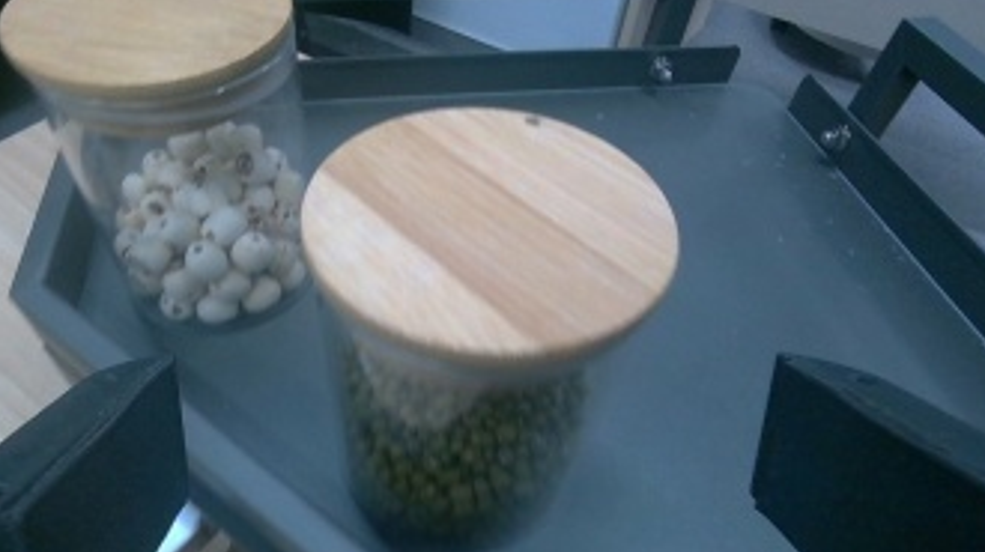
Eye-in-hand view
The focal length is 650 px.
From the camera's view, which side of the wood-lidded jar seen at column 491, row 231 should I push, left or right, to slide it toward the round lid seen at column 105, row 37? Right
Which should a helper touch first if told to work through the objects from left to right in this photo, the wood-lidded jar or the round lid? The round lid
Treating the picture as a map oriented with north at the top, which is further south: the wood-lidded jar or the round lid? The wood-lidded jar
